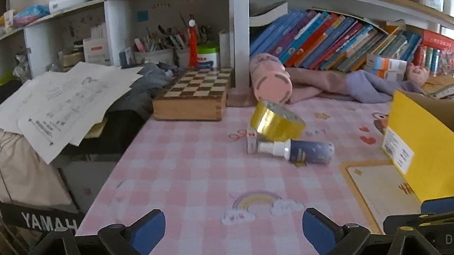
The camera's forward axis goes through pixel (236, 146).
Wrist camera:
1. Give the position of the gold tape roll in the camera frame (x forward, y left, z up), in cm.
(39.3, -6.5, 4.8)
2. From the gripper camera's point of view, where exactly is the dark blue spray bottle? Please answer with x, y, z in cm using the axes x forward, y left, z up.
(37.4, -9.3, 0.0)
